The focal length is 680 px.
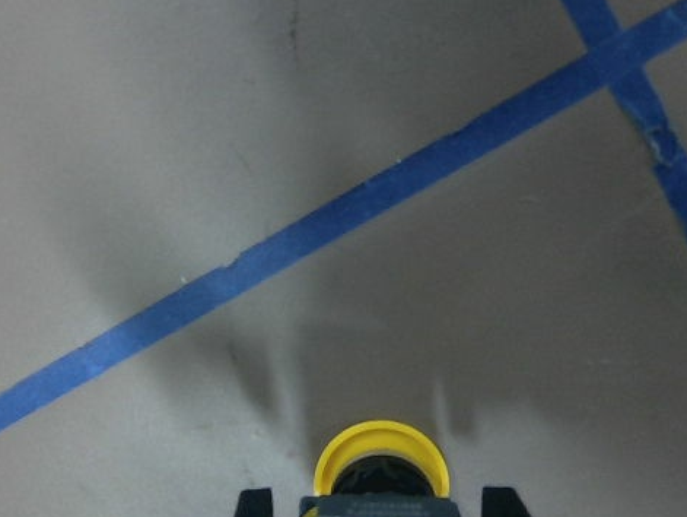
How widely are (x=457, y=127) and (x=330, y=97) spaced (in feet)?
0.118

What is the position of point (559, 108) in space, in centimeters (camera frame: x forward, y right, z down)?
(18.8, 5.9, -4.1)

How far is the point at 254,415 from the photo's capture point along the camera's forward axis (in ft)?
0.651

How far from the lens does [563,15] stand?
185mm

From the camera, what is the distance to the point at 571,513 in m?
0.200

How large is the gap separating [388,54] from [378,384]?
0.093m

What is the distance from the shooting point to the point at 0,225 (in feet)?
0.634

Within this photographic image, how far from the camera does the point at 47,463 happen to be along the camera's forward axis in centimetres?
20.1

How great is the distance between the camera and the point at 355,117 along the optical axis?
0.189 metres

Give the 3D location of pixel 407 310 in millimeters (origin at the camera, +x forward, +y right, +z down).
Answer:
(194, 18, 15)

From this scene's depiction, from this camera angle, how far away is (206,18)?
0.187 metres

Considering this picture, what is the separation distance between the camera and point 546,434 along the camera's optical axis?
197mm

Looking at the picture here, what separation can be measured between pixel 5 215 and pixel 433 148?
12.4 centimetres

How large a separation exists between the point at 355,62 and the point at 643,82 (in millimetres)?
78

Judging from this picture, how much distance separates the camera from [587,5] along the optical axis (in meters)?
0.185

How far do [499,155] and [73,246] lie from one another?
0.405ft

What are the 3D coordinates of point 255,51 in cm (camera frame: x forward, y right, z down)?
(18.7, -2.4, -5.7)

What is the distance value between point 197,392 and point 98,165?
0.071m
